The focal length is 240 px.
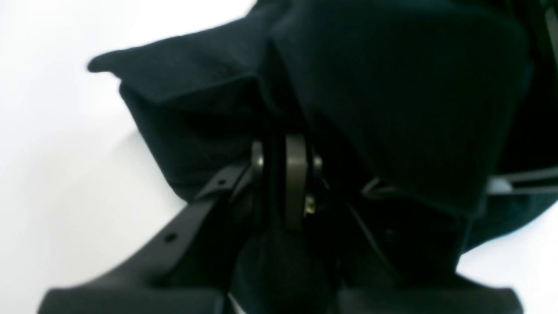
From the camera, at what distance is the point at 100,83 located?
18.1 centimetres

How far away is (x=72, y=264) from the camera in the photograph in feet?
0.52

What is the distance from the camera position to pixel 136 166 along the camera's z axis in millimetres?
167

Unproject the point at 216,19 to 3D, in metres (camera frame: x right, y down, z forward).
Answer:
(-0.052, -0.109, 0.183)

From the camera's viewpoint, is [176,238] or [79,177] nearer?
[176,238]

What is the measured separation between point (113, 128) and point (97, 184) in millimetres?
41

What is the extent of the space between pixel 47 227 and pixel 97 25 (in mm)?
160

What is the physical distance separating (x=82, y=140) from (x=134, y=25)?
9.9 centimetres

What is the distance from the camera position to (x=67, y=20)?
0.19 metres

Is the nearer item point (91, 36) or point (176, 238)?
point (176, 238)

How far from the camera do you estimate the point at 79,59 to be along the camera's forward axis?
0.610ft

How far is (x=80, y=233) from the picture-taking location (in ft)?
0.53

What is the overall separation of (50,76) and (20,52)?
1.62 inches

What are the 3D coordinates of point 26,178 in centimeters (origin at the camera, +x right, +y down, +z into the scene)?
(-19.1, 1.4, 17.2)

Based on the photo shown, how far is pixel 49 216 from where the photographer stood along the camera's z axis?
166mm

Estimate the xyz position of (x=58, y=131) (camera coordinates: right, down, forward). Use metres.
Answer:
(-0.170, -0.021, 0.176)

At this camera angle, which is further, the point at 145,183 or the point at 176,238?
the point at 145,183

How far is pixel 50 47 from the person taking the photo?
19.0 centimetres

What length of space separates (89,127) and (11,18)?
13.7 cm

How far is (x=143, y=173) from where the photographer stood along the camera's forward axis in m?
0.17

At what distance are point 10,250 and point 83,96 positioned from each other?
12.2 cm
